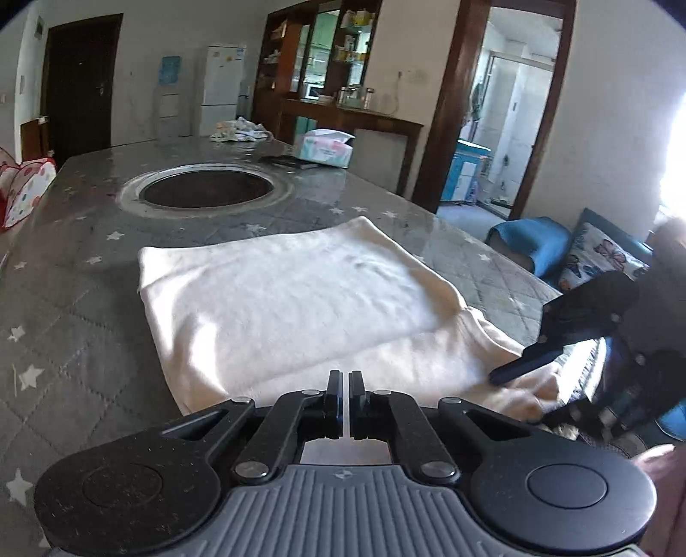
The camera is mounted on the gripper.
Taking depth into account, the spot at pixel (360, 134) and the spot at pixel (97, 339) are 2.874 m apart.
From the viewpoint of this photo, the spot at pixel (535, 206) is 1.629 m away.
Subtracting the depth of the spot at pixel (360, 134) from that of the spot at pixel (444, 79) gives -0.795 m.
